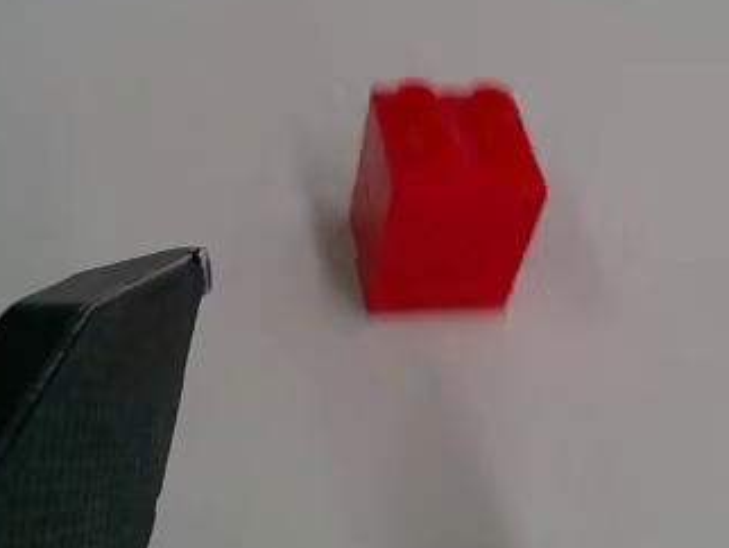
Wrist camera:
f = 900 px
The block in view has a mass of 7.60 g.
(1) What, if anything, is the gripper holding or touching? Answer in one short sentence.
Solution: The gripper doesn't appear to be holding or touching any object.
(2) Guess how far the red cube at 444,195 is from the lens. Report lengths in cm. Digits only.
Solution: 16.9
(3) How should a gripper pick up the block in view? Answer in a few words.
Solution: Grip gently by opposite sides
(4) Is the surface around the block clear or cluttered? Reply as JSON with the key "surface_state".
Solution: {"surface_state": "clear"}
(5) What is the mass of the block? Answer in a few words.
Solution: 7.60 g
